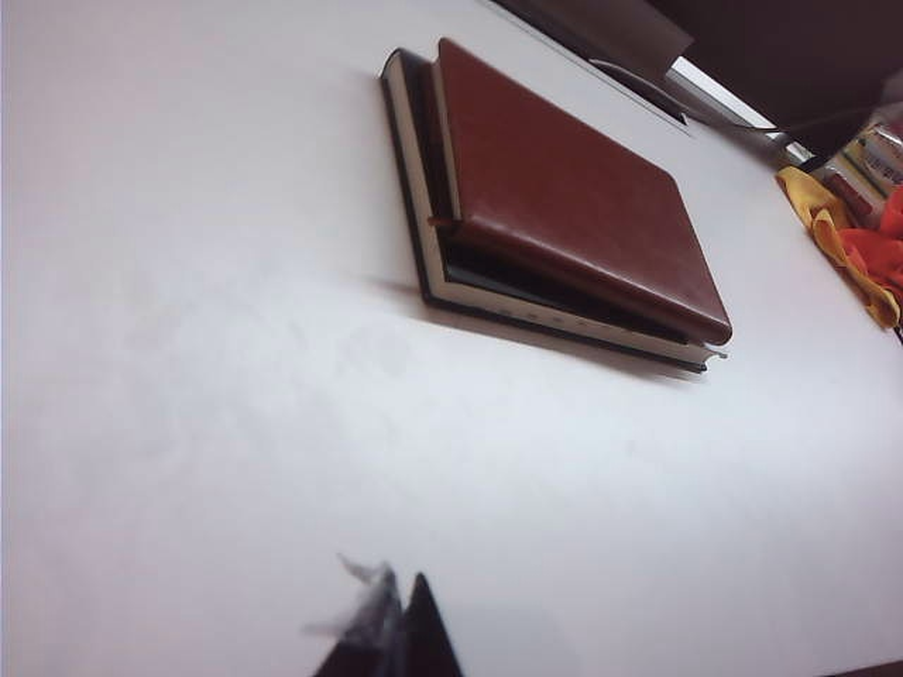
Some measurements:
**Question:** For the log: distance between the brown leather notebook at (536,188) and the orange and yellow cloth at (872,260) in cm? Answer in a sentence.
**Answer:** A string stretched from the brown leather notebook at (536,188) to the orange and yellow cloth at (872,260) would measure 69.0cm.

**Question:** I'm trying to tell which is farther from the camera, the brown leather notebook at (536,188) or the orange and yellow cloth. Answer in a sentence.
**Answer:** Seen from the camera, of the brown leather notebook at (536,188) and the orange and yellow cloth the further one is the orange and yellow cloth.

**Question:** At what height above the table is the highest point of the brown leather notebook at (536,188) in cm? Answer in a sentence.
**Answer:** Measured up from the table, the highest point of the brown leather notebook at (536,188) is at 4.6cm.

